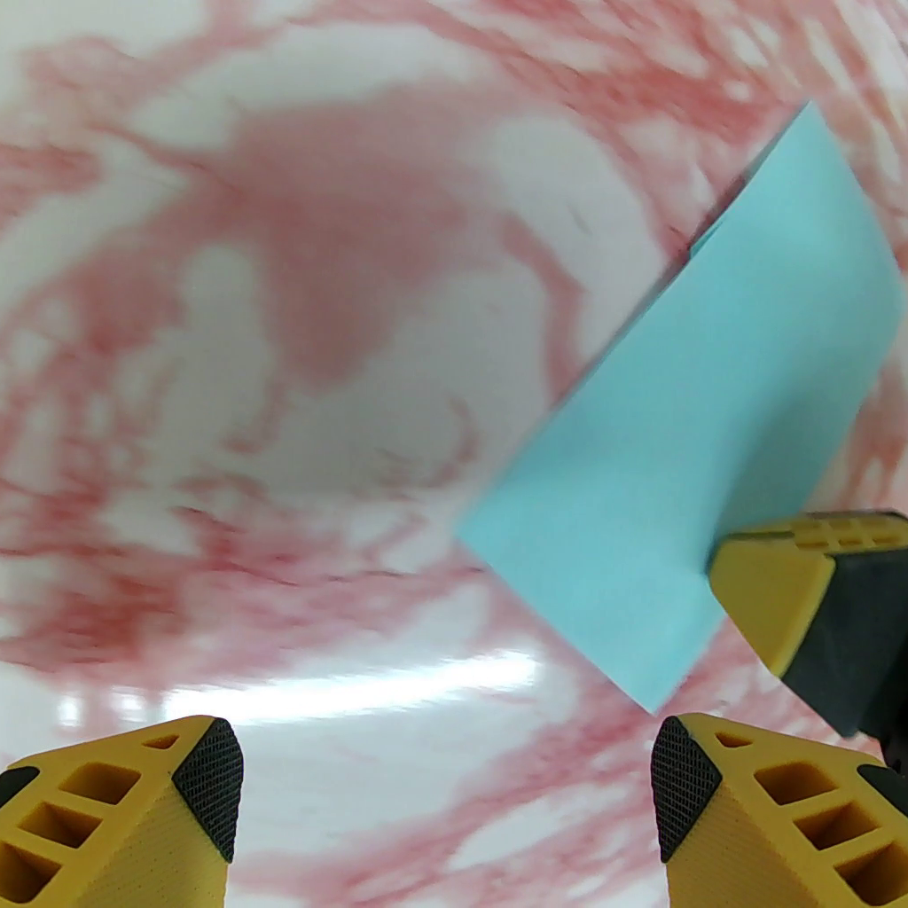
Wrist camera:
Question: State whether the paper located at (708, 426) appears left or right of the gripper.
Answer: Right.

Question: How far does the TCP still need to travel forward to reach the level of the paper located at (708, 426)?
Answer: About 0.076 meters.

